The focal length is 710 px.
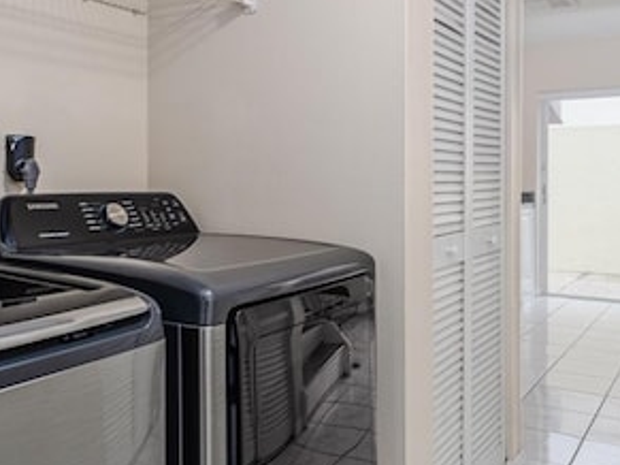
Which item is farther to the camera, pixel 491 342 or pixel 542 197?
pixel 542 197

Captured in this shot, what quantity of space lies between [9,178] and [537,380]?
11.0 feet

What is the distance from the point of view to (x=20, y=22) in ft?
5.70

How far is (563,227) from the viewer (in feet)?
27.2

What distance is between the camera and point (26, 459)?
809 millimetres

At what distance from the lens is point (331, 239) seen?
6.02 feet

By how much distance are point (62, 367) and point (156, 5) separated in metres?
1.53

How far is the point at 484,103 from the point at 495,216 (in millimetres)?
379

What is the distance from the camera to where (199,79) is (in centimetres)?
206

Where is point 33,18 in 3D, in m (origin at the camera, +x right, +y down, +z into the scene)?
(-0.71, -0.55, 1.78)

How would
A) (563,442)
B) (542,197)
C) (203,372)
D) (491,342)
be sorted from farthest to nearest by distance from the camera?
1. (542,197)
2. (563,442)
3. (491,342)
4. (203,372)

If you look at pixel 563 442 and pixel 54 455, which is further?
pixel 563 442

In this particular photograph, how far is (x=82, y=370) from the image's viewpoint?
0.90m

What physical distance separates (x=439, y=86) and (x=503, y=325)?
0.99m

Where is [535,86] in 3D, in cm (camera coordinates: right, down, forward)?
(205, -135, 740)

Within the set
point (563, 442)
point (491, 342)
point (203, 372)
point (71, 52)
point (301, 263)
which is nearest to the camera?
point (203, 372)

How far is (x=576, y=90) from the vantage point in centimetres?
725

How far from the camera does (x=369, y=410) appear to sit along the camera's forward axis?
1.65 metres

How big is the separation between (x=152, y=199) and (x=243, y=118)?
338 mm

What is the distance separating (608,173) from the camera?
774 cm

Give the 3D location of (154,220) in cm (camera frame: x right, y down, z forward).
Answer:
(-41, -3, 183)

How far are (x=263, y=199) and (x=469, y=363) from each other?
84cm

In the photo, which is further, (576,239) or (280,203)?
(576,239)
